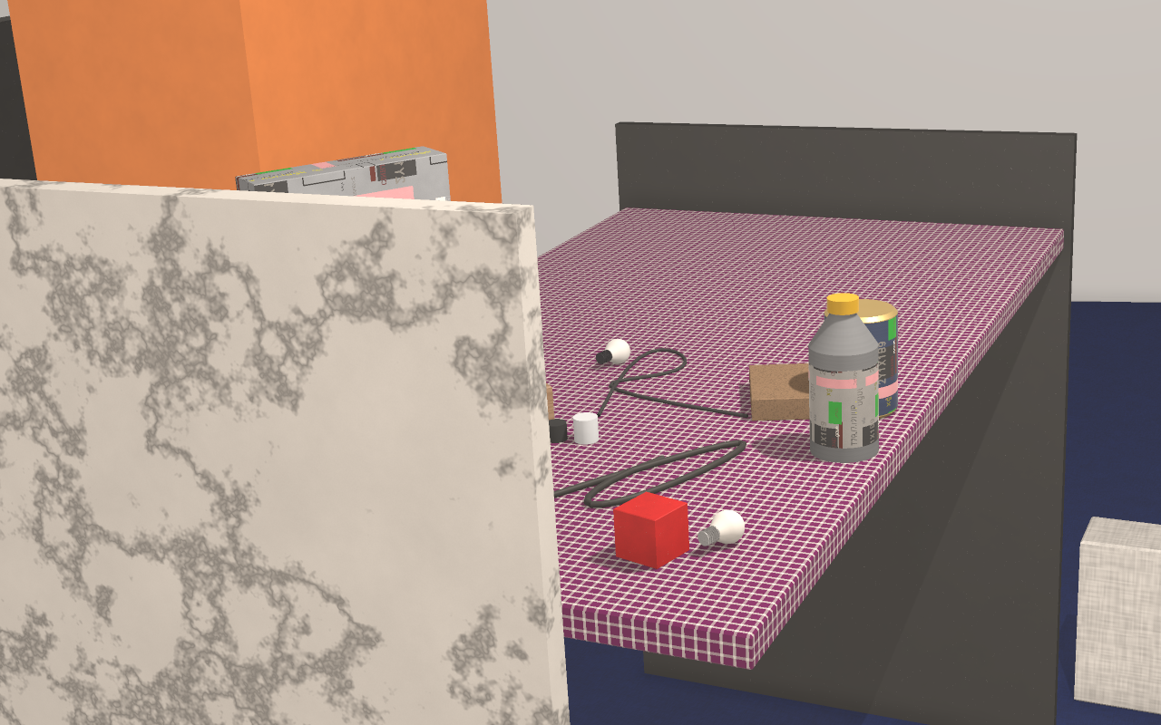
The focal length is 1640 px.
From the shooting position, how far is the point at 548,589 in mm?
904

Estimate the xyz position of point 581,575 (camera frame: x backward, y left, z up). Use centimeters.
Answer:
(-137.4, -0.1, -17.8)

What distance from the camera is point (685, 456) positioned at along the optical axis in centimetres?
160.6

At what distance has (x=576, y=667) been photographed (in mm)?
2960

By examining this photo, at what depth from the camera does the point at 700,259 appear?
7.607 ft

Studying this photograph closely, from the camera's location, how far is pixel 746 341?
6.404 ft

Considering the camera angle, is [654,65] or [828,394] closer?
[828,394]

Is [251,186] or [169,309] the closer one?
[169,309]

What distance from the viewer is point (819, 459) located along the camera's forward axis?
1587 mm

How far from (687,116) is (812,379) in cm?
352.4

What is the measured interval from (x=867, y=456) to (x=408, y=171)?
1.738 feet

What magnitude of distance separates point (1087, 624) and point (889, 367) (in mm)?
1231

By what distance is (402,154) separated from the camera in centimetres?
165.8

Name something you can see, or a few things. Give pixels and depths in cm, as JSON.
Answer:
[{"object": "cap", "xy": [558, 430], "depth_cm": 166.6}]

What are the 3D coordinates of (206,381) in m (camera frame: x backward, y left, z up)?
(-0.958, 0.218, -0.011)

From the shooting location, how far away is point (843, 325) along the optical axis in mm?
1547

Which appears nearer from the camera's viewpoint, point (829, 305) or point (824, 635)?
point (829, 305)

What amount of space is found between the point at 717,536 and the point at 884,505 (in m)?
1.276
